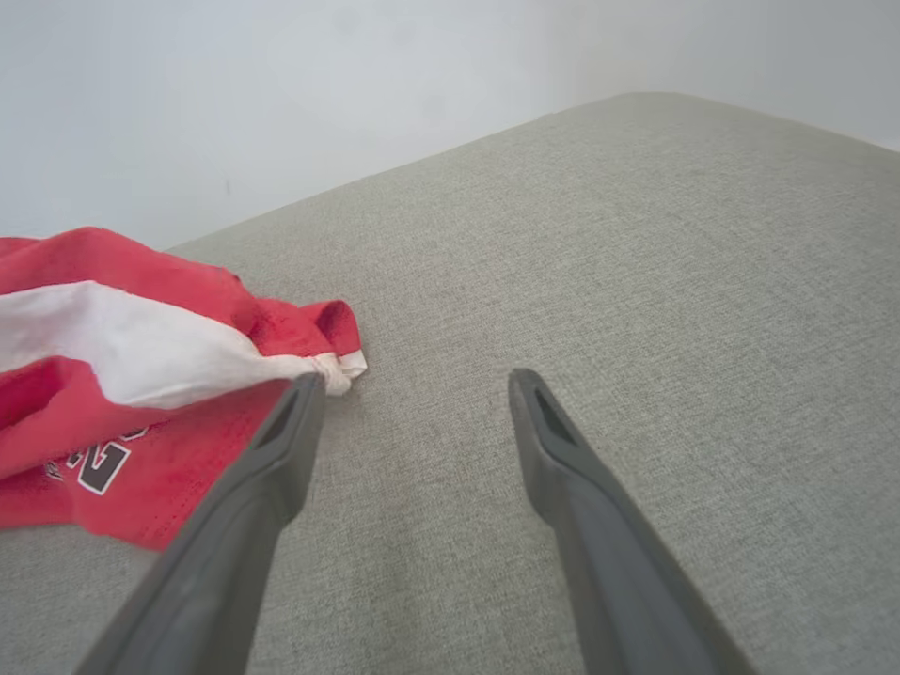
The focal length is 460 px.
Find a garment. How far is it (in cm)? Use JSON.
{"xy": [62, 368], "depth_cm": 17.8}
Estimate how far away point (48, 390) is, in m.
0.180
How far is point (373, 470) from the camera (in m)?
0.175
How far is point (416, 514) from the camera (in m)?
0.161
